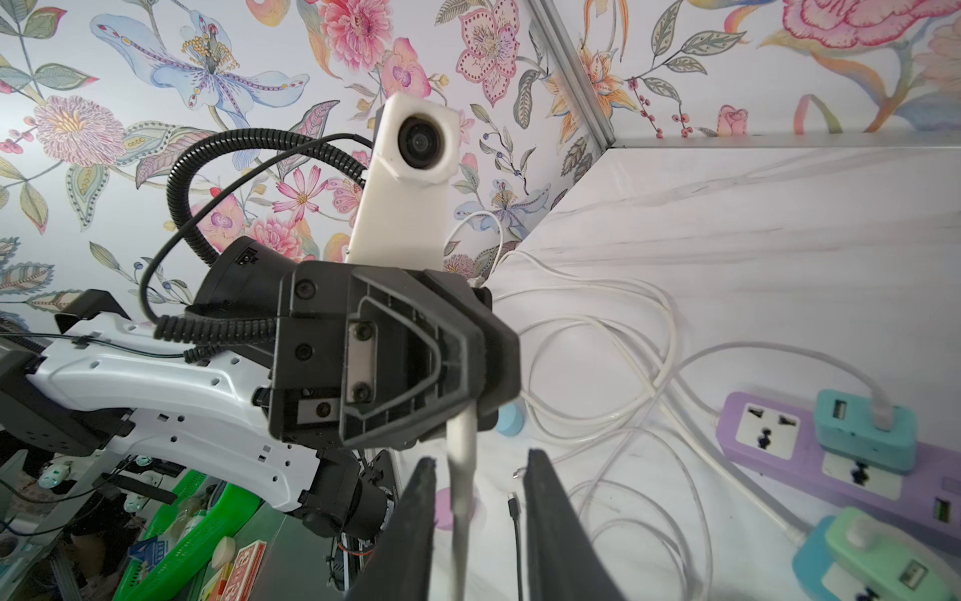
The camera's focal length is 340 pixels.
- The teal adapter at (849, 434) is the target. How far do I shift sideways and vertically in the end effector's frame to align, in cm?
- 23.4 centimetres to the right, 8.1 centimetres down
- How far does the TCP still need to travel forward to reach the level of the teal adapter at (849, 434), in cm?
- around 8.8 centimetres
